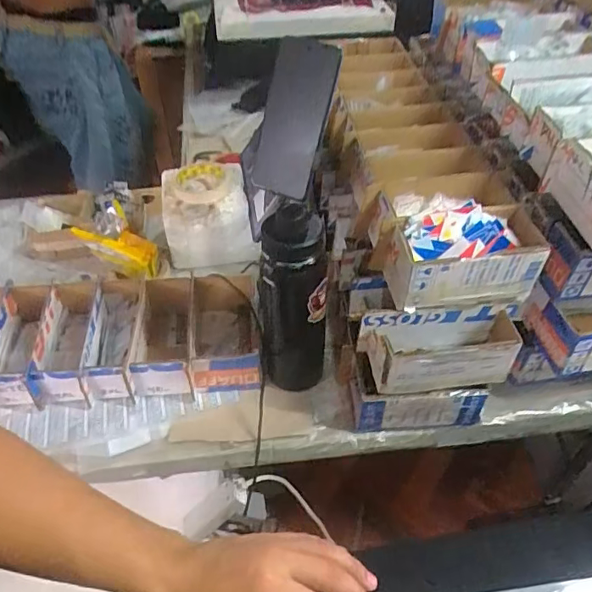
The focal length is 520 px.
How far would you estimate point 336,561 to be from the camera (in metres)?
0.402

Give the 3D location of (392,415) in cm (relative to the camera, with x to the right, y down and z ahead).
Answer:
(11.8, 14.6, 63.6)

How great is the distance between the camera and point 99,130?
1477 millimetres

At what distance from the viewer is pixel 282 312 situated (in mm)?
631

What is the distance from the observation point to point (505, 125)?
2.236 feet

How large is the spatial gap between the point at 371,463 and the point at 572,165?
3.311ft

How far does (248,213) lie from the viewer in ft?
2.820

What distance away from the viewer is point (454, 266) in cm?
54.6

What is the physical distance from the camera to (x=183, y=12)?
77.89 inches

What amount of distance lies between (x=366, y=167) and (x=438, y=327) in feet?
0.729

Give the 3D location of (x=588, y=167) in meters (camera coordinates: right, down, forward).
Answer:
(0.300, -0.132, 0.535)

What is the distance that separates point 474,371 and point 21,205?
0.852 meters

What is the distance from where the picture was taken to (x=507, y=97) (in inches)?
25.85

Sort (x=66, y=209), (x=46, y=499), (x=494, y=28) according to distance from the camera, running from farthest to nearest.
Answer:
(x=66, y=209)
(x=494, y=28)
(x=46, y=499)

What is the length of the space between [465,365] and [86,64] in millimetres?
1211

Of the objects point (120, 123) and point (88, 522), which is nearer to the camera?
point (88, 522)

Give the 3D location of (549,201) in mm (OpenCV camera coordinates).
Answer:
(302, -113, 620)

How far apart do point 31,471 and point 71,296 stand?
44.0cm

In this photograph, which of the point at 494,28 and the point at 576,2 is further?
the point at 576,2

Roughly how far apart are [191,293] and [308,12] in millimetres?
900

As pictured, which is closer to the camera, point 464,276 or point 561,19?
point 464,276

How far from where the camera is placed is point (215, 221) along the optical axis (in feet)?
2.731

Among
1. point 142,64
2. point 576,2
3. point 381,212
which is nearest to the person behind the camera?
point 381,212
